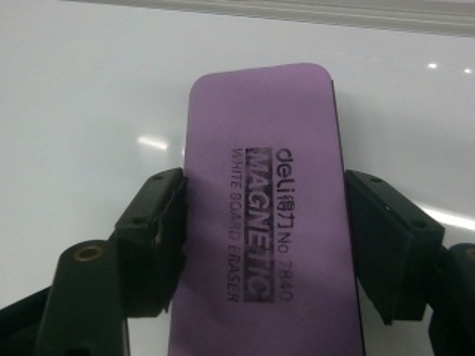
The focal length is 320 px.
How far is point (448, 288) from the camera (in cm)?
6.1
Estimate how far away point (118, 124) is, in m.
0.154
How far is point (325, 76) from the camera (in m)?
0.095
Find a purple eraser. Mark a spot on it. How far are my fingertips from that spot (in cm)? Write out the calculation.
Where the fingertips would meet: pixel (255, 197), depth ≈ 11.2 cm
Purple eraser: pixel (264, 303), depth ≈ 7.9 cm
Forward = object depth - fingertip depth = 7.9 - 11.2 = -3.3 cm
Right of the fingertips ≈ -0.1 cm
Down from the fingertips ≈ 2.4 cm
Total distance = sqrt(forward^2 + right^2 + down^2) = sqrt((-3.3)^2 + (-0.1)^2 + 2.4^2) = 4.1 cm
